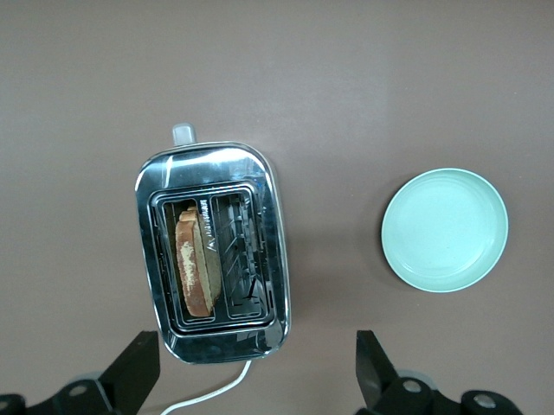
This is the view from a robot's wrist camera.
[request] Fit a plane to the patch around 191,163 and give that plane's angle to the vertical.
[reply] 84 degrees.
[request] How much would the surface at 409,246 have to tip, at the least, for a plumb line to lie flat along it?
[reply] 88 degrees.
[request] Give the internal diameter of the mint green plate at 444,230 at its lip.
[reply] 19 centimetres.
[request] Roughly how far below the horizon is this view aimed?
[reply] 82 degrees.
